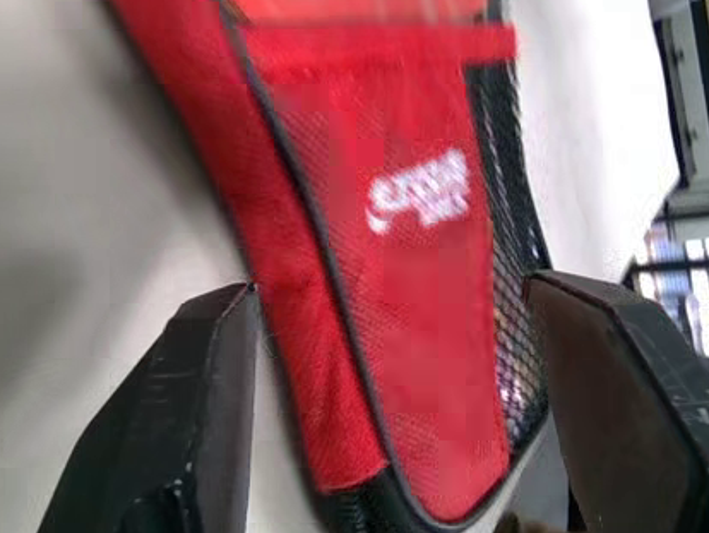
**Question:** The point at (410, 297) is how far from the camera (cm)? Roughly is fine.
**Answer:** Somewhere near 17 cm.

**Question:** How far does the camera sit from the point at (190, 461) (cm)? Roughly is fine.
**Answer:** The point at (190, 461) sits about 6 cm away.

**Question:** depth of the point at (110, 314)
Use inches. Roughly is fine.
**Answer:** That's 5 in.

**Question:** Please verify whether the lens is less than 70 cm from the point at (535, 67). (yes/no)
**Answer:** yes

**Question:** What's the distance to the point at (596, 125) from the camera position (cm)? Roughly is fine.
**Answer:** Looks like 45 cm.

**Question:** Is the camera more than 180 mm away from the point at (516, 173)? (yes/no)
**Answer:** yes

